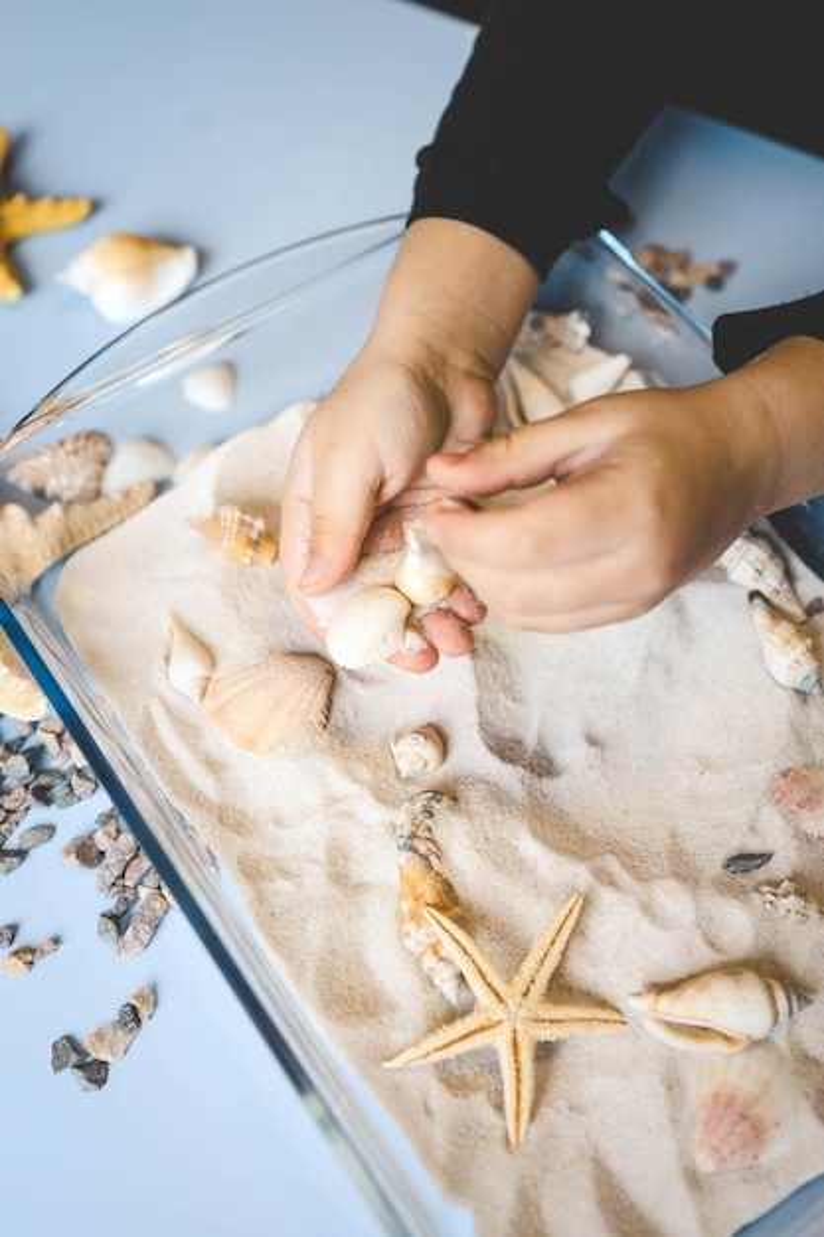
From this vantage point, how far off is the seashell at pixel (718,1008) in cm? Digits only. 41.2
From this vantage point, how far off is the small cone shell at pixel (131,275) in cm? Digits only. 56.0
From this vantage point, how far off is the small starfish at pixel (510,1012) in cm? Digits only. 40.8
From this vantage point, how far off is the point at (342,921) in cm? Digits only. 43.2
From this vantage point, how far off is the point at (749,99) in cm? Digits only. 58.4
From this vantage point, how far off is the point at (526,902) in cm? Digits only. 43.5
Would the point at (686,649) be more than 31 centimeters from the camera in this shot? Yes.
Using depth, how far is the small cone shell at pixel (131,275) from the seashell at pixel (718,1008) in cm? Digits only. 32.3
